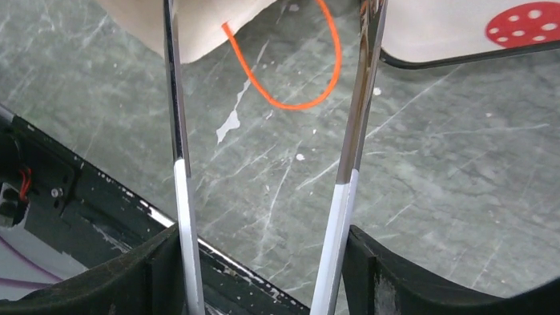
Operator: How far the fingers are from the strawberry-print tray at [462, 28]? I need it in millimeters.
Robot: 267
